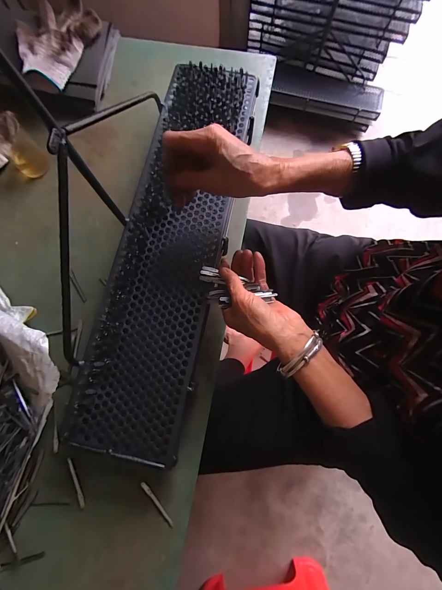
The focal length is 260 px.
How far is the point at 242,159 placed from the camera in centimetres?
27.5

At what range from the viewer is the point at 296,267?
0.48 m

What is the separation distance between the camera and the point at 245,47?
122.6 cm

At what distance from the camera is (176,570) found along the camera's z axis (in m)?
0.34

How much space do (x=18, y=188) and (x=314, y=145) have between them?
1.20m

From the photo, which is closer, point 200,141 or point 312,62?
point 200,141

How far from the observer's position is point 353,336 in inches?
13.33

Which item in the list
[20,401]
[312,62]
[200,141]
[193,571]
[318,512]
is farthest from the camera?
[312,62]

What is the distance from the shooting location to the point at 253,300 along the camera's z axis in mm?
305

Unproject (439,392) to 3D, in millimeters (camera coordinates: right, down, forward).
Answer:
(184, 82, 221)

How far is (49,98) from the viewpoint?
488mm

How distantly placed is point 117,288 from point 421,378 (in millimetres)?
352

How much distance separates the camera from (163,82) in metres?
0.54

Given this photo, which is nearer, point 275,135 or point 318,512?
point 318,512

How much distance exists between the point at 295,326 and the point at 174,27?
1861 mm

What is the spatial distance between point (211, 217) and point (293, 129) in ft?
3.54

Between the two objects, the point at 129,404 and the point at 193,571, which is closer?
the point at 129,404

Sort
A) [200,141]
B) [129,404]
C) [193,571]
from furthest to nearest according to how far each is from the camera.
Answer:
[193,571]
[129,404]
[200,141]

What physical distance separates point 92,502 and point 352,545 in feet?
3.06

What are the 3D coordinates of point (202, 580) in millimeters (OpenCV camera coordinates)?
(-55, 865, 793)

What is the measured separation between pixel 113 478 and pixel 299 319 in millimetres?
343

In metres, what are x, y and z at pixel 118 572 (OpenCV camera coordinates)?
(-0.136, 0.367, 0.347)

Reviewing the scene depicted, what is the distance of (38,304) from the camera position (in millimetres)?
427
